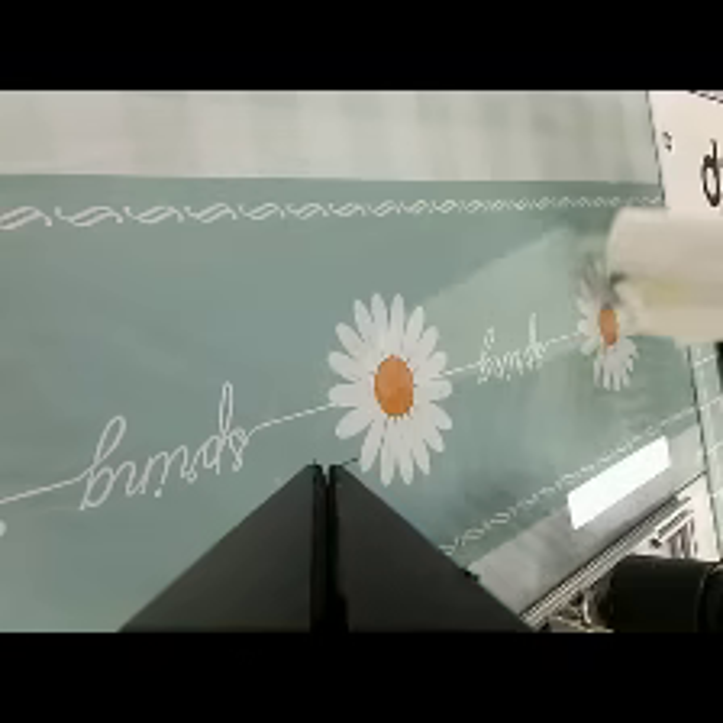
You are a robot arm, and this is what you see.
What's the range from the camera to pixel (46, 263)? 13.0 inches
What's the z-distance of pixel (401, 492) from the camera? 19.0 inches
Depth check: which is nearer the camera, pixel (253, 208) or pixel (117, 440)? pixel (117, 440)
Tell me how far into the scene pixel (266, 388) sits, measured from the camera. 16.2 inches
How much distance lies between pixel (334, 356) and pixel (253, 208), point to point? 3.8 inches
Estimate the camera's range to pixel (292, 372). 16.7 inches
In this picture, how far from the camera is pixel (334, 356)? 17.7 inches
